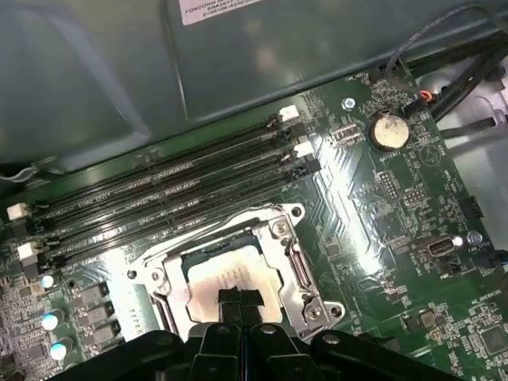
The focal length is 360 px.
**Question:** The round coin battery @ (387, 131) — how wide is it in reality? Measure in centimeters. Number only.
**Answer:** 2.3

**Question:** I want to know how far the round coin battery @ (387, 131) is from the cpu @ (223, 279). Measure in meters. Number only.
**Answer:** 0.122

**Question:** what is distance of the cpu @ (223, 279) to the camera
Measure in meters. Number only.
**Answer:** 0.186

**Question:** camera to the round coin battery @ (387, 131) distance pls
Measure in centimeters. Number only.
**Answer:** 20.1

